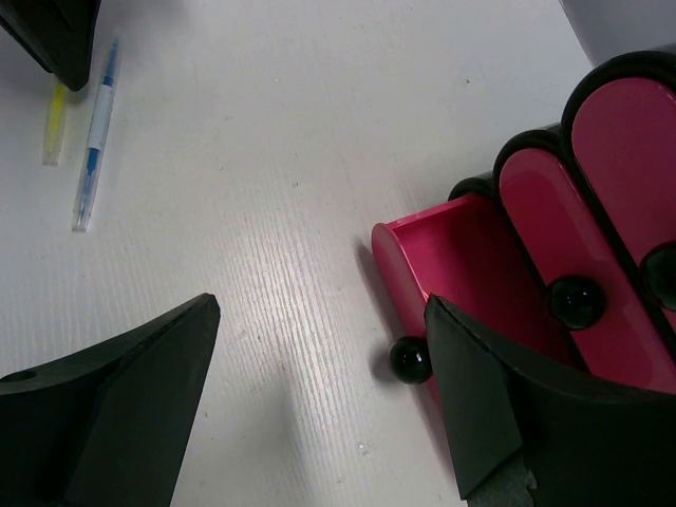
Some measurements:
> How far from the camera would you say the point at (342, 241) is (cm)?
Approximately 29.9 centimeters.
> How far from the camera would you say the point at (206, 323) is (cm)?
Approximately 13.9 centimeters.
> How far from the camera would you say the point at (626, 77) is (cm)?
Approximately 17.8 centimeters.
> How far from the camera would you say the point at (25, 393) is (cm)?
Approximately 6.2 centimeters.
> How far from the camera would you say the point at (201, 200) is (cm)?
Approximately 27.9 centimeters.
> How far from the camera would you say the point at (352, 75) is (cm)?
Approximately 34.5 centimeters.
